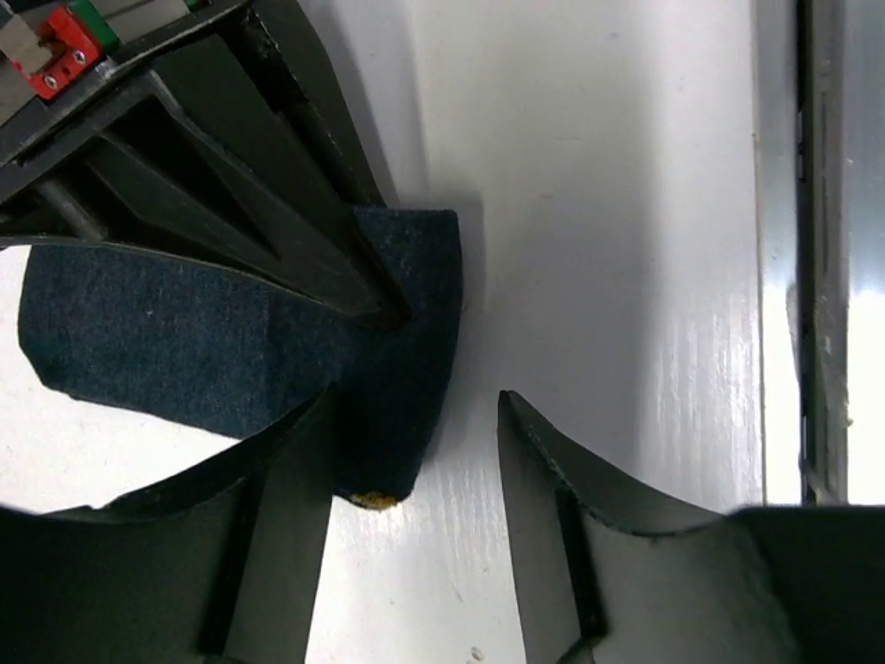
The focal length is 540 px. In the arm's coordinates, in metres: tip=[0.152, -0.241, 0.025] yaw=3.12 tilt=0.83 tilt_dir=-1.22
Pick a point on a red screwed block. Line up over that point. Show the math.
Red screwed block: at (51, 58)
Where the gripper would land: (430, 394)
Error right in the picture: about -0.037 m
Error up in the picture: about 0.070 m
Picture right, in the arm's axes = (cos(yaw), sin(yaw)) = (cos(3.12), sin(3.12)) = (-1.000, 0.022)
Picture up, in the arm's axes = (-sin(yaw), cos(yaw)) = (-0.022, -1.000)
Move = error right * picture right + error up * picture up = -0.037 * (-1.000, 0.022) + 0.070 * (-0.022, -1.000) = (0.035, -0.071) m
Target = tip + move = (0.152, -0.241) + (0.035, -0.071) = (0.187, -0.312) m
Distance to move = sqrt(0.035^2 + (-0.071)^2) = 0.079 m
Lined up before moving (within 0.02 m)? 0.079 >= 0.02, so no
